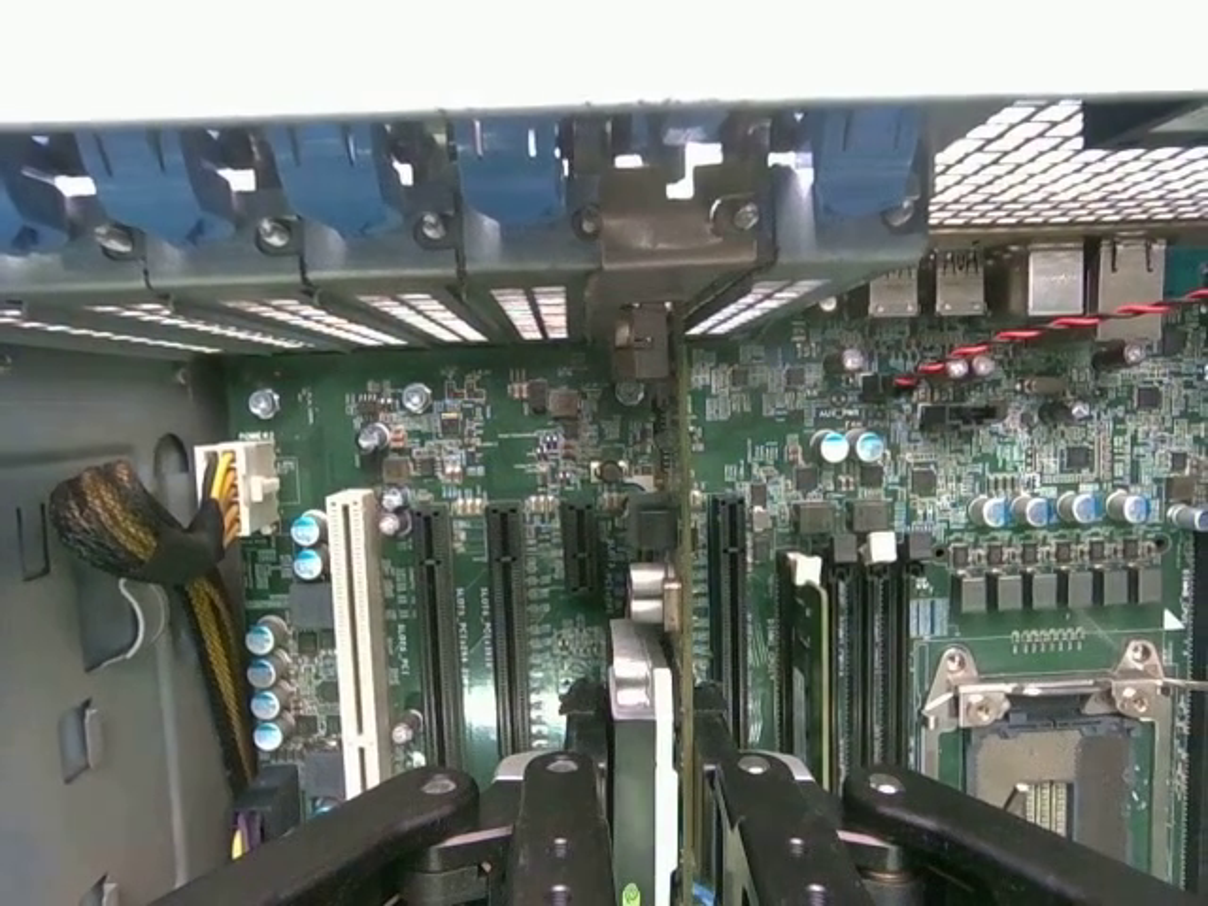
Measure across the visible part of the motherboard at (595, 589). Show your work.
Physical size ≈ 27.6 cm
Opposite edges: (246, 588), (1194, 593)
Apparent size = √((1194 - 246)² + (593 - 588)²) = 948 px
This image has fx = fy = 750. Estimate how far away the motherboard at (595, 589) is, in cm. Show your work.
Distance = focal length · physical size / apparent size = 750 · 27.6 / 948 = 21.8 cm
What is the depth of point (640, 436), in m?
0.209
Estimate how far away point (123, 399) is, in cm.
16.8
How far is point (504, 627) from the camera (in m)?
0.210
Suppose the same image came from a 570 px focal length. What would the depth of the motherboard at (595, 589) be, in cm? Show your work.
Distance = focal length · physical size / apparent size = 570 · 27.6 / 948 = 16.6 cm
